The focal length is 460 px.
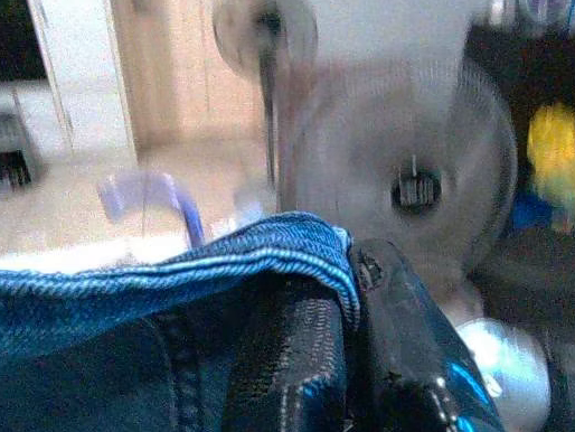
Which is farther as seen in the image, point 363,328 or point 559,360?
point 559,360

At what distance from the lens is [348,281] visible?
7.2 cm

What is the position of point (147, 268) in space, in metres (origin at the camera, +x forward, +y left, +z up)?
(0.069, 0.021, -0.008)

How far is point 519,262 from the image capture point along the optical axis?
0.97m

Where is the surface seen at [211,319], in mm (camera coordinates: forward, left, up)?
(96, 16, -22)

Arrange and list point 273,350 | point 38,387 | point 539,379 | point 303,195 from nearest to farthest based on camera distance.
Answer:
point 273,350 < point 38,387 < point 539,379 < point 303,195

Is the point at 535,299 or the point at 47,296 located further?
the point at 535,299

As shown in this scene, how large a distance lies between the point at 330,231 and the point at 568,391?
28.1cm

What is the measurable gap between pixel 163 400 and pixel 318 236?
0.06m

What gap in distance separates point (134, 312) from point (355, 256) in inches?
1.50

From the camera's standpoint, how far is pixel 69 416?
0.11m

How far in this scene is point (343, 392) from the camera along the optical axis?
60 millimetres

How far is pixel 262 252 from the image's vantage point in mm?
72

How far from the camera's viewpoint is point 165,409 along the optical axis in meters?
0.11

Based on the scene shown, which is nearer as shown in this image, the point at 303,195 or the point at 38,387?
the point at 38,387

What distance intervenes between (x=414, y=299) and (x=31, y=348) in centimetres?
5.9

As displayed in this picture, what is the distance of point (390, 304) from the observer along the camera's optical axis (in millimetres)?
68

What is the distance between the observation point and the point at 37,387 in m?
0.10

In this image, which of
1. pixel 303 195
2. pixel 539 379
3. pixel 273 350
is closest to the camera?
pixel 273 350

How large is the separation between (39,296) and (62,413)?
60 mm

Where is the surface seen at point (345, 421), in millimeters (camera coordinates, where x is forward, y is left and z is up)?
(64, -8, -30)

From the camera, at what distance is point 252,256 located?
7.2 centimetres

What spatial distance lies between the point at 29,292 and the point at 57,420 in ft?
0.20
